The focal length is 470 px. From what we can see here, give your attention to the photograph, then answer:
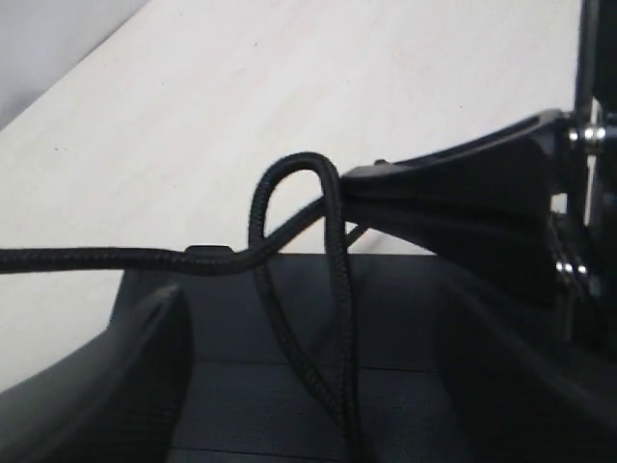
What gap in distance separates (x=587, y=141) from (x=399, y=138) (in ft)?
0.785

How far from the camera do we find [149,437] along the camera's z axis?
9.3cm

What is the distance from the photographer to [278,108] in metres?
0.416

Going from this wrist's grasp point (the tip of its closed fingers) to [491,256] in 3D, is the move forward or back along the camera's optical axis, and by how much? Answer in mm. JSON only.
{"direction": "forward", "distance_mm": 35}

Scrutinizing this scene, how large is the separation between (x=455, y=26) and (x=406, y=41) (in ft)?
0.152

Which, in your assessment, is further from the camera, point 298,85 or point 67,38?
point 67,38

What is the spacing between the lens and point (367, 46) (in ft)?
1.444

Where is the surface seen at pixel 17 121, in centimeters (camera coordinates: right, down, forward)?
(-28.6, -8.8, 47.5)

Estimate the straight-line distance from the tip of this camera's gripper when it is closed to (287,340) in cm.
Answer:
11.6

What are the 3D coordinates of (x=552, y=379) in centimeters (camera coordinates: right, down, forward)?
(3.5, 2.4, 6.9)

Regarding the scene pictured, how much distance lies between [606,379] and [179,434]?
0.646 ft

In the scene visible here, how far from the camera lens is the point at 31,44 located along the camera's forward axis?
1.526ft

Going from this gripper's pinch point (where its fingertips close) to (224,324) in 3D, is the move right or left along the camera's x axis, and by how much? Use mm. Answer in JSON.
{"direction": "left", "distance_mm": 44}

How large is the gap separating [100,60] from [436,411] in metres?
0.474

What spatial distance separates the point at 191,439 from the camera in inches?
8.52

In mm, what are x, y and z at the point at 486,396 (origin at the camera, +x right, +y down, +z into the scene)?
(34, 35, 90)

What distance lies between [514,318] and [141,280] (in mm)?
220

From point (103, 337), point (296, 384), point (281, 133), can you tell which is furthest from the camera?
point (281, 133)

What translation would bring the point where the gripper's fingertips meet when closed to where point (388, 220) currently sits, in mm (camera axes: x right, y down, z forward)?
(28, -28, 49)

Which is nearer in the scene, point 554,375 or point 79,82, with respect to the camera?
point 554,375

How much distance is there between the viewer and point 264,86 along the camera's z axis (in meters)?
0.436

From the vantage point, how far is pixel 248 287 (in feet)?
0.828

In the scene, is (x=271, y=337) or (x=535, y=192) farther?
(x=271, y=337)

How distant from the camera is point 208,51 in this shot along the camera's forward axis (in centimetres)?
48.0

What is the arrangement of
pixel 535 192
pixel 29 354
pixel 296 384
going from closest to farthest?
pixel 535 192, pixel 296 384, pixel 29 354

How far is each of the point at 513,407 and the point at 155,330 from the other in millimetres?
67

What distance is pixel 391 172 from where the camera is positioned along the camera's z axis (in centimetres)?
16.7
